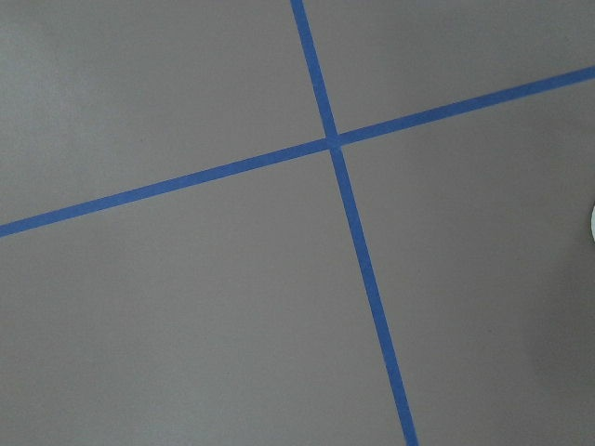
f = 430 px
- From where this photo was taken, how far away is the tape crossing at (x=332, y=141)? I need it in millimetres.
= 363
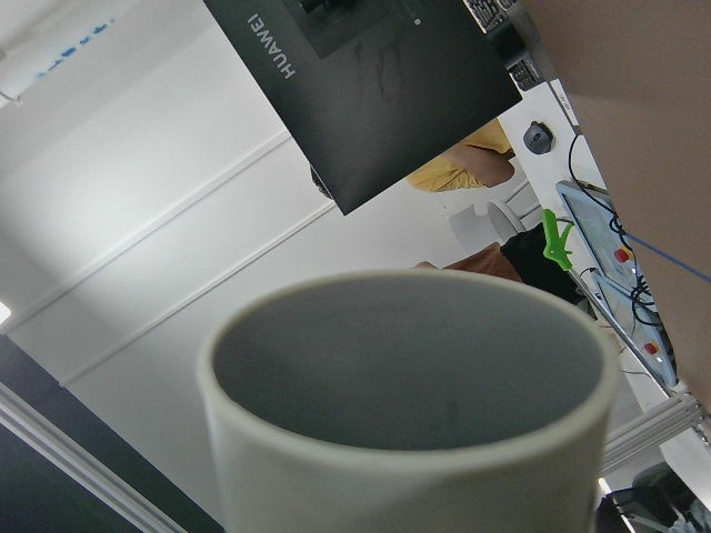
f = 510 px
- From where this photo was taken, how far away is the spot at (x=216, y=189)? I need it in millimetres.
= 2608
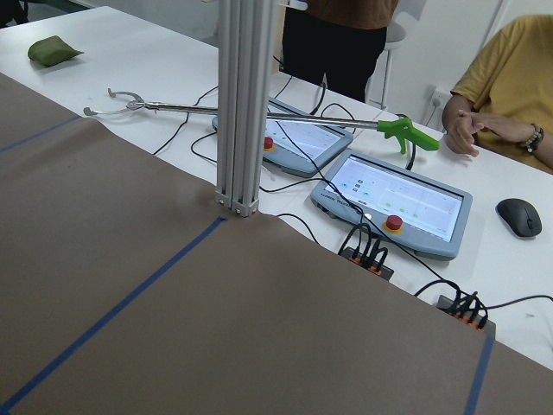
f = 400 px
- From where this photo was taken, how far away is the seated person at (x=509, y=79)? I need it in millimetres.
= 1137
